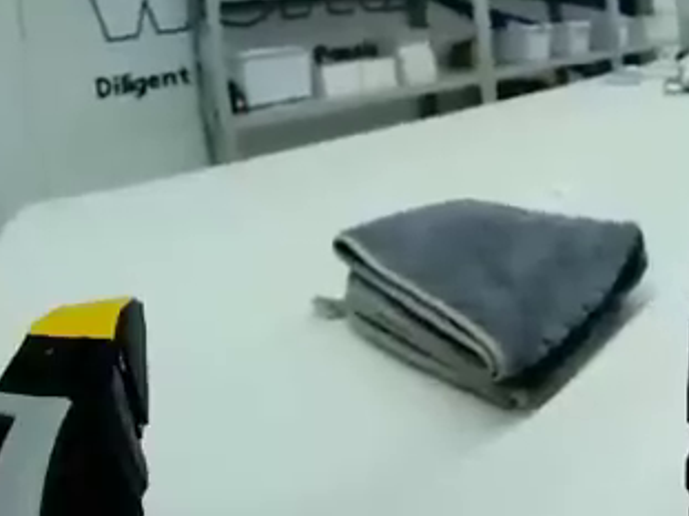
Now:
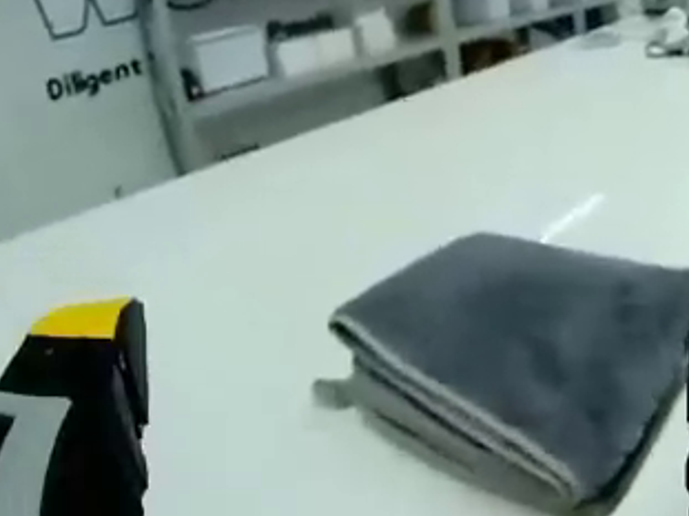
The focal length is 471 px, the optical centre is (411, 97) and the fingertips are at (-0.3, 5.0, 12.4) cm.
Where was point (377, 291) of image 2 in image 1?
[376, 222]
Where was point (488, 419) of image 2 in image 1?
[443, 307]
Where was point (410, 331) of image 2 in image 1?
[396, 248]
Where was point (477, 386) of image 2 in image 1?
[440, 286]
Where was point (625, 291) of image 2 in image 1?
[567, 233]
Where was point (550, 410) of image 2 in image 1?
[492, 306]
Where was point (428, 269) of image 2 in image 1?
[419, 214]
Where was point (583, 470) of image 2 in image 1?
[510, 349]
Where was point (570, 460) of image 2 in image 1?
[501, 340]
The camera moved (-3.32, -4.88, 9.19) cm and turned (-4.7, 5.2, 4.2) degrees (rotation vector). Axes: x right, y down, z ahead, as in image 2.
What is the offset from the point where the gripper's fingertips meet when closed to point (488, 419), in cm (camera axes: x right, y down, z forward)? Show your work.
Match in image 1: (443, 307)
Lens distortion: too large to triangulate
Depth by eye ≈ 18.1 cm
Right of the camera ≈ 3.6 cm
Down from the camera ≈ 15.1 cm
From the fingertips = (right, down, depth) - fingertips = (3.6, 15.1, 18.1) - (-0.3, 5.0, 12.4) = (3.9, 10.1, 5.7) cm
Is that point where the fingertips would close? no
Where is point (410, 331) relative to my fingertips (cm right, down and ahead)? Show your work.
Match in image 1: (396, 248)
Lens distortion: too large to triangulate
Depth by eye ≈ 24.5 cm
Right of the camera ≈ 0.0 cm
Down from the camera ≈ 13.3 cm
From the fingertips = (right, down, depth) - fingertips = (0.0, 13.3, 24.5) - (-0.3, 5.0, 12.4) = (0.3, 8.3, 12.1) cm
Is that point where the fingertips would close? no
